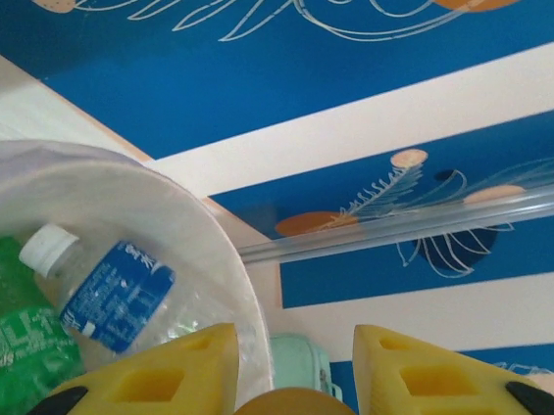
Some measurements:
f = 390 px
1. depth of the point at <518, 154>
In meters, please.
0.546 m.
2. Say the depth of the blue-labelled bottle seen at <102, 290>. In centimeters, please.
23.7 cm.
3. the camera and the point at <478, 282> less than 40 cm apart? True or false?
False.
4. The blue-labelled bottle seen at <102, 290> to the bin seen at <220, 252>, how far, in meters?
0.084 m.
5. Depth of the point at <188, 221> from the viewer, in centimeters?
26.9 cm.
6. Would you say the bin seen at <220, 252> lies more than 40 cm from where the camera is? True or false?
False.
